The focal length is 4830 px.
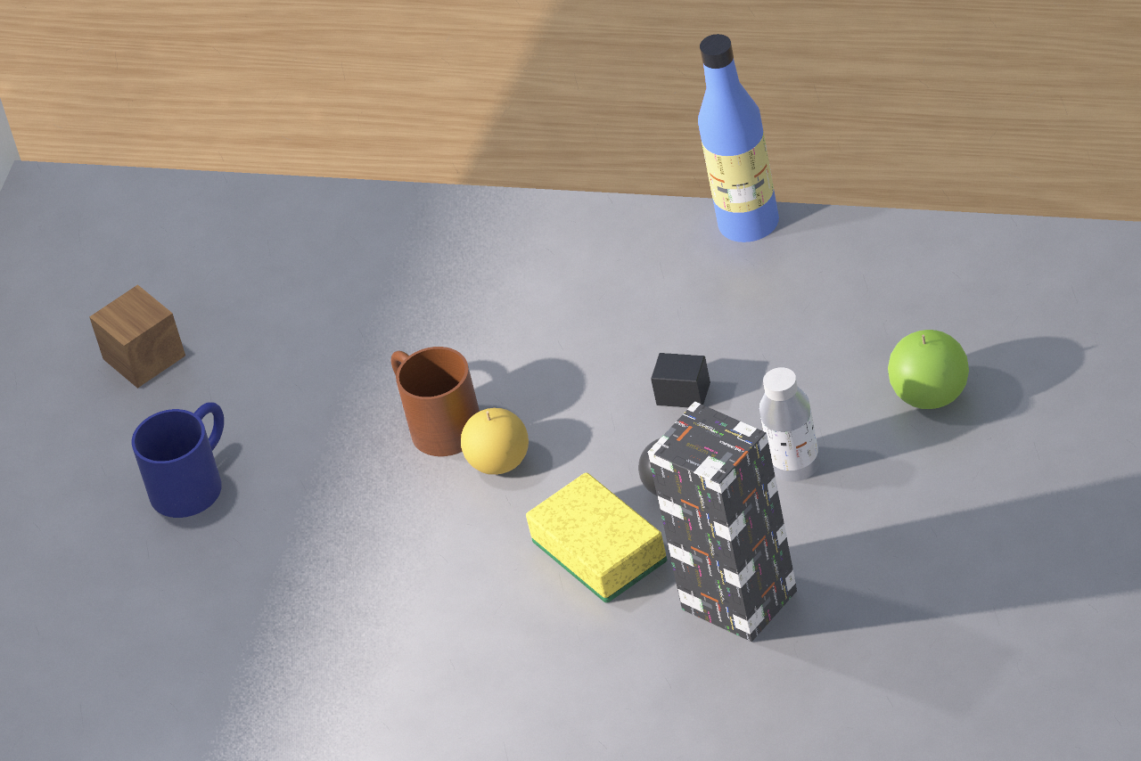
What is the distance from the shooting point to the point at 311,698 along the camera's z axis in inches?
171.93

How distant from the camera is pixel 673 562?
4.32m

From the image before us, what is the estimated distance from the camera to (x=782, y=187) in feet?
19.80

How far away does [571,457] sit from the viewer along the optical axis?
14.848 feet

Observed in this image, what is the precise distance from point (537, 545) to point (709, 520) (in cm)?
26.6

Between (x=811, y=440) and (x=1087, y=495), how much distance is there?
0.844 ft

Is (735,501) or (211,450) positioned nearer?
(735,501)

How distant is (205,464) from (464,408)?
0.25 metres

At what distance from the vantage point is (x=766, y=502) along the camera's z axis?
425.8cm

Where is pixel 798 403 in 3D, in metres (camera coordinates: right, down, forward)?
(0.207, 0.021, 4.402)

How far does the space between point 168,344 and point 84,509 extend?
7.89 inches

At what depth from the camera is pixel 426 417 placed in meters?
4.52

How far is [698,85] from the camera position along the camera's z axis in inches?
243.84

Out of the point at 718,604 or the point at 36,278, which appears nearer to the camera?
the point at 718,604

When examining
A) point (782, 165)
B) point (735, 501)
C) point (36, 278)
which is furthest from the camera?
point (782, 165)

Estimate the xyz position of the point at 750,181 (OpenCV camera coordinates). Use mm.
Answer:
(172, -191, 4637)

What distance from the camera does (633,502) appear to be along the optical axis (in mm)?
4473
